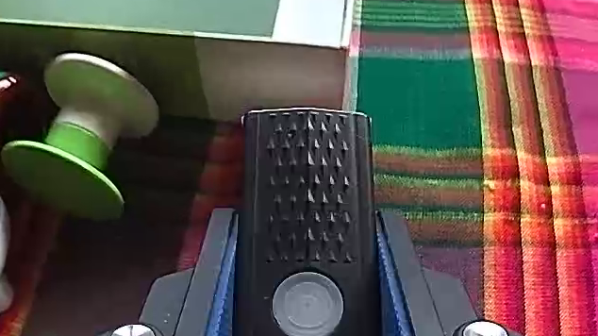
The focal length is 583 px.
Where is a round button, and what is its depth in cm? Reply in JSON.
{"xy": [308, 305], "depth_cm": 9.8}
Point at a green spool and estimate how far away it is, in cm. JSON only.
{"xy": [83, 142], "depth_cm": 13.4}
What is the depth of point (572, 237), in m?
0.139
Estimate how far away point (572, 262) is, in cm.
13.5
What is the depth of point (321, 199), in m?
0.109
